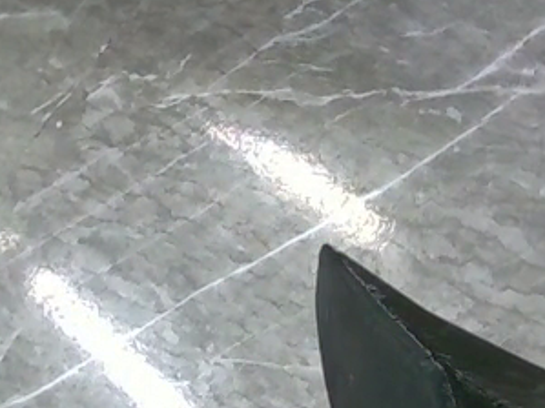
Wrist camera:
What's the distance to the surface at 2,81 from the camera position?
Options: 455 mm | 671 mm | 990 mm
455 mm
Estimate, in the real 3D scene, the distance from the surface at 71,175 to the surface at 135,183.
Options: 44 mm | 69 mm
44 mm
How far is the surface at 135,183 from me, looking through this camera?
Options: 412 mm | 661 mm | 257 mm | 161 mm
412 mm
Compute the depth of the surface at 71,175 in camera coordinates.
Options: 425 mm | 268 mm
425 mm
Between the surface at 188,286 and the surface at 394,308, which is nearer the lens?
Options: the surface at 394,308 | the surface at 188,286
the surface at 394,308
